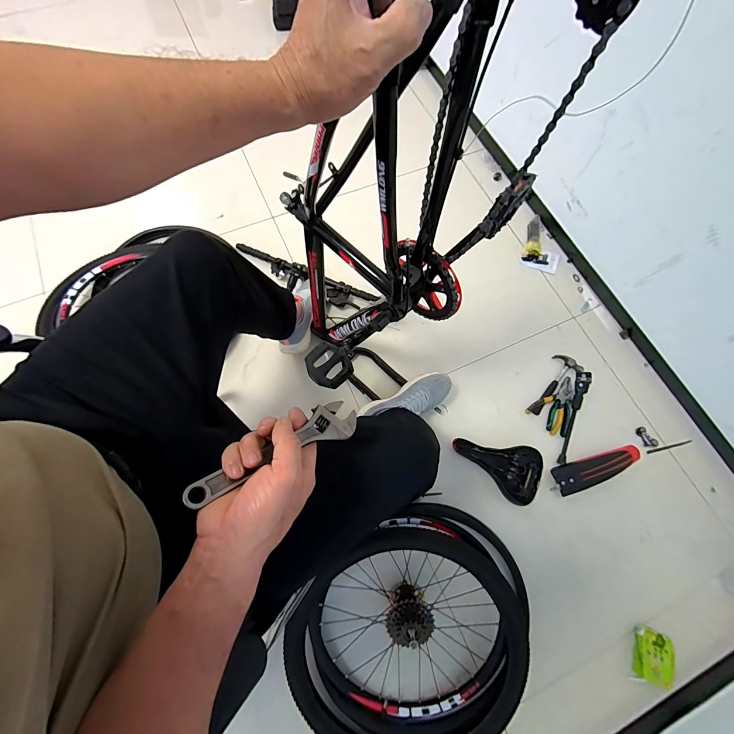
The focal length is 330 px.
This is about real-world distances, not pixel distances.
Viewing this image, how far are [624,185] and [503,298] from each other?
17.01 inches

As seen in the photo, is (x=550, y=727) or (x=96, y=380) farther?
(x=550, y=727)

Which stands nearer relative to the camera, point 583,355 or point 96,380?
point 96,380

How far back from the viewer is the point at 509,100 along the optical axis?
115.5 cm

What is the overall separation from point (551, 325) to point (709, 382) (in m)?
0.428

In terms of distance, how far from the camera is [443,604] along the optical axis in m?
0.765

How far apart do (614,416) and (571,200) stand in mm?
711

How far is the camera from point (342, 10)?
0.225 m

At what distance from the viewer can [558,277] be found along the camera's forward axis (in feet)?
3.799

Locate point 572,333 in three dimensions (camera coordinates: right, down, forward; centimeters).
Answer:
(67.2, -10.8, 108.0)

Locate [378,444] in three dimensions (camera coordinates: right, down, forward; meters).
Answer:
(0.018, 0.124, 0.529)

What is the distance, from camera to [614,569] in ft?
2.750

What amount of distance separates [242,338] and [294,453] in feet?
2.805

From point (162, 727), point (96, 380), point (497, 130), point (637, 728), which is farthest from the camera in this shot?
point (497, 130)

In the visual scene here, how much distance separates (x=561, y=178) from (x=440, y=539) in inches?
46.88

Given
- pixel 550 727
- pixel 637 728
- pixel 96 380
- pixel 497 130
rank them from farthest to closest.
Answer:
pixel 497 130, pixel 550 727, pixel 637 728, pixel 96 380

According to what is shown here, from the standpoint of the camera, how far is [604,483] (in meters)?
0.922

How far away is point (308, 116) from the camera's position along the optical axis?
272 mm

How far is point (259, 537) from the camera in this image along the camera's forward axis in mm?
261

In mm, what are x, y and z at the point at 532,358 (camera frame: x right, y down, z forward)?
(526, -27, 1053)

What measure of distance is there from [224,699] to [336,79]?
0.522 meters

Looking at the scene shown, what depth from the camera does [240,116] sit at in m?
0.253
